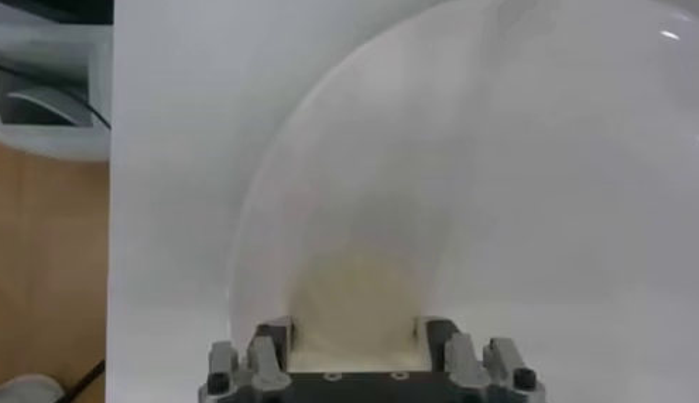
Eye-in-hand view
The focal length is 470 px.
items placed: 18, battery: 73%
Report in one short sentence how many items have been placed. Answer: 18 items have been placed.
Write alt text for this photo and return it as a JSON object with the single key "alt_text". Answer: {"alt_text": "Blurry wrist-camera view of a gripper around a pale cream object, over a large round white surface."}
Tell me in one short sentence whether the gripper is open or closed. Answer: The gripper's jaws are apart, with a pale object between them.
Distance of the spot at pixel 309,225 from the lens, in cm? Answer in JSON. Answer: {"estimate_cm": 24.2}
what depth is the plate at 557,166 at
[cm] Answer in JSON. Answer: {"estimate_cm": 24.4}
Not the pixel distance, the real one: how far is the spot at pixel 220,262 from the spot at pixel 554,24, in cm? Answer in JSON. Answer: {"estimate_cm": 20.8}
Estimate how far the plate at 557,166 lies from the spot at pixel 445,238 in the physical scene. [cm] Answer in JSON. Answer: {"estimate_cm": 6.8}
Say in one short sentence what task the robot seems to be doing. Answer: The robot seems to be picking up or placing a pale, rounded item.
